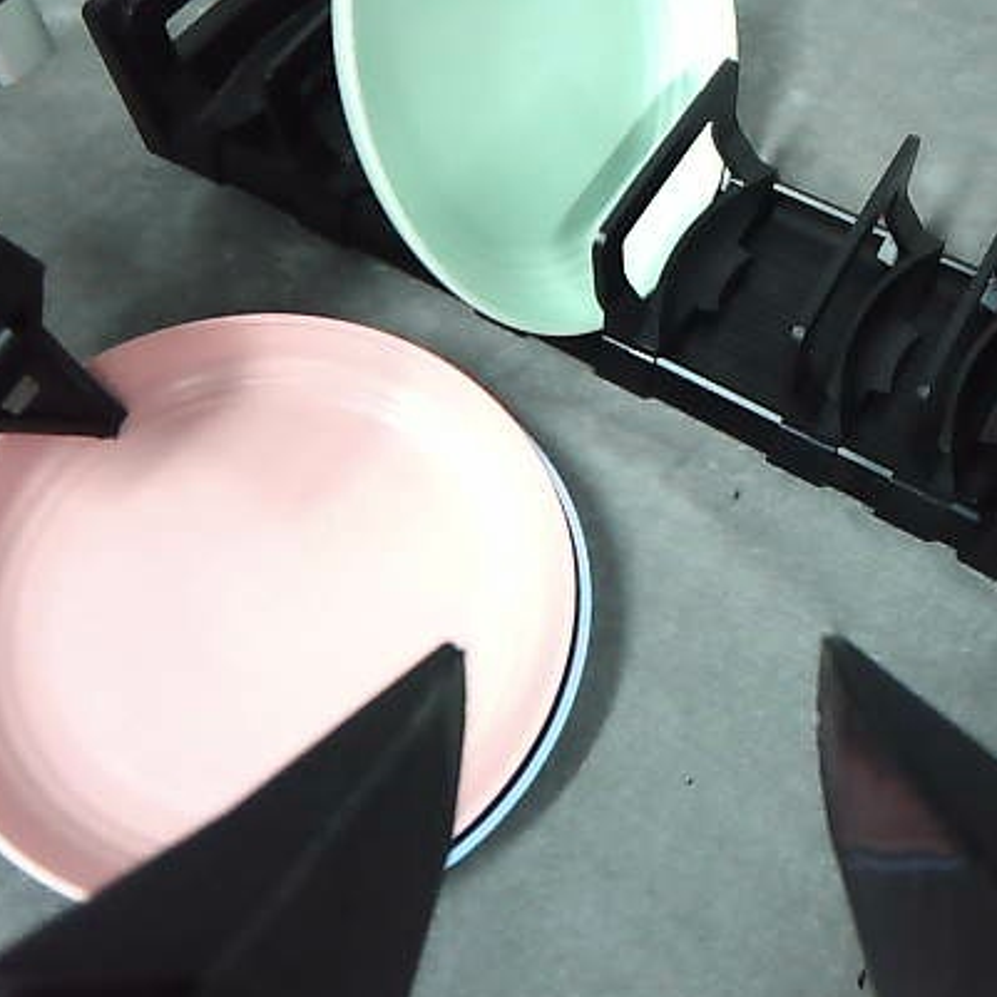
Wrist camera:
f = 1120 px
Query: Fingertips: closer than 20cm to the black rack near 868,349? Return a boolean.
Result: False
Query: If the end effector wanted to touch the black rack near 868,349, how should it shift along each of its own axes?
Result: Right 9.0cm, then down 6.5cm, then forward 31.3cm
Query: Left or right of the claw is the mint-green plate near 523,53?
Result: left
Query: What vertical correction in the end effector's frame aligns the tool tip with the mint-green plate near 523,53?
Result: Up 4.5cm
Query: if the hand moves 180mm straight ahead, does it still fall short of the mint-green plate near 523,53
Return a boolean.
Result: True
